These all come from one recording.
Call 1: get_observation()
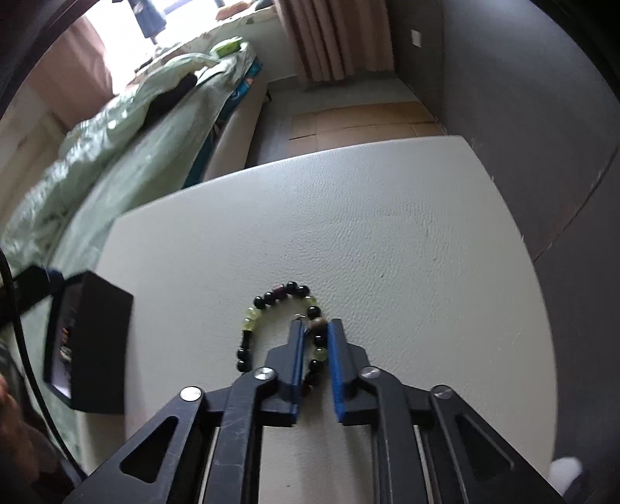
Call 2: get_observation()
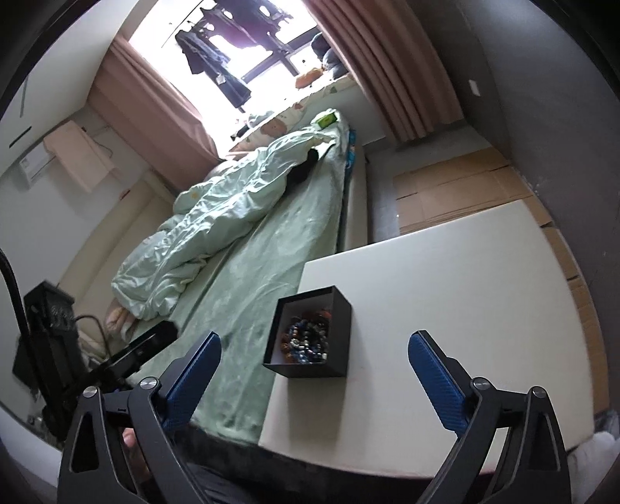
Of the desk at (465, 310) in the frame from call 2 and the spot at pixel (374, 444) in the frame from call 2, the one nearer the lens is the spot at pixel (374, 444) in the frame from call 2.
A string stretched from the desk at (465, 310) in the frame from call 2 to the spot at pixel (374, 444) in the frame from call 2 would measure 18.7 cm.
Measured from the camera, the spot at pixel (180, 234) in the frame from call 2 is 108.3 cm away.
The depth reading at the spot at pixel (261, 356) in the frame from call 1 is 12.5 cm.
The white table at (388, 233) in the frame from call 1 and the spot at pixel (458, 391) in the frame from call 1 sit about 9.9 cm from each other.
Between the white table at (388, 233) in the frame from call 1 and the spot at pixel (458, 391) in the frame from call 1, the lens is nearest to the spot at pixel (458, 391) in the frame from call 1.
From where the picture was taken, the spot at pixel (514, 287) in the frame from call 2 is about 21.4 cm away.
